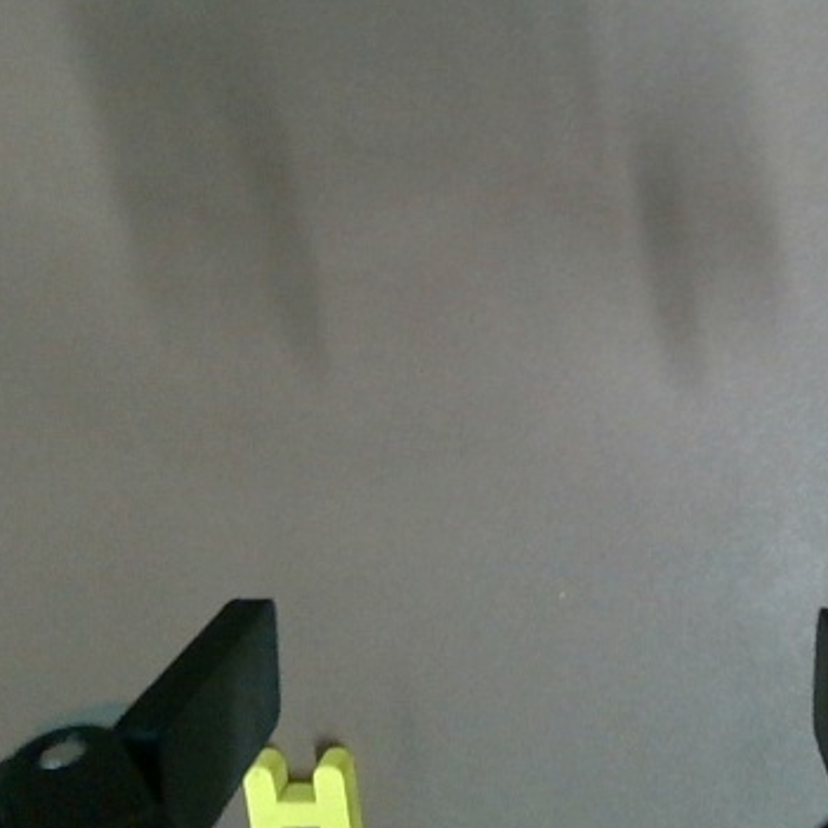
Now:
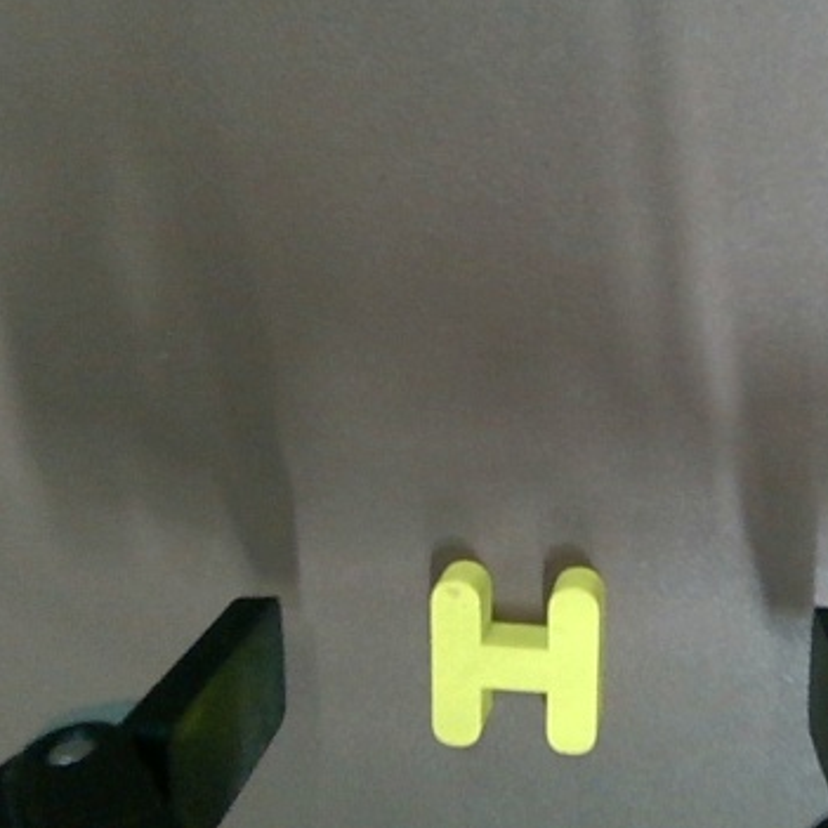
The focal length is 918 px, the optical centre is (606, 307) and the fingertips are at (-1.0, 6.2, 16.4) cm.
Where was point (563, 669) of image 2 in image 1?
[327, 813]
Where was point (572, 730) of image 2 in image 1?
out of view
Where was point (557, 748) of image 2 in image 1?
out of view
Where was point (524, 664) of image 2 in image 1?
[304, 811]
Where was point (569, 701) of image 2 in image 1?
out of view
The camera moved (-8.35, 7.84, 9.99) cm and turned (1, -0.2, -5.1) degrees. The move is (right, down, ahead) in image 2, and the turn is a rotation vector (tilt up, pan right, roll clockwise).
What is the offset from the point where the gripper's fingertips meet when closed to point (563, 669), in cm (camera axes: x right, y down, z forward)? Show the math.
Match in image 1: (327, 813)
Lens distortion: small
With the camera's turn undone = (327, 813) rotated by (-1, 0.2, 5.1) degrees = (283, 806)
Parallax in x = 283 - 563 = -280 px
Pixels from centre = 283 - 606 = -323 px
Depth = (focal length × move right - pixels from centre × move ahead) / parallax = (918 × (-8.35) - (-323) × 9.99) / (-280) = (-7665.3 - (-3226.77)) / (-280) = -4438.53 / (-280) = 15.9 cm
Right of the camera = (x - centre x) × depth / focal length = (563 - 606) × 15.9 / 918 = -0.7 cm
Down from the camera = (y - centre y) × depth / focal length = (669 - 307) × 15.9 / 918 = 6.3 cm
From the fingertips = (right, down, depth) - fingertips = (-0.7, 6.3, 15.9) - (-1.0, 6.2, 16.4) = (0.3, 0.1, -0.5) cm
If I closed now, would that point be between the fingertips? yes
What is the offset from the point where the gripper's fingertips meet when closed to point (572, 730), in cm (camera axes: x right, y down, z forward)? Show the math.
Match in image 1: out of view, so can't triangulate
Depth by eye ≈ 15.5 cm
Right of the camera = (x - centre x) × depth / focal length = (572 - 606) × 15.5 / 918 = -0.6 cm
Down from the camera = (y - centre y) × depth / focal length = (730 - 307) × 15.5 / 918 = 7.1 cm
From the fingertips = (right, down, depth) - fingertips = (-0.6, 7.1, 15.5) - (-1.0, 6.2, 16.4) = (0.4, 0.9, -0.9) cm
If I closed now, would that point be between the fingertips? yes
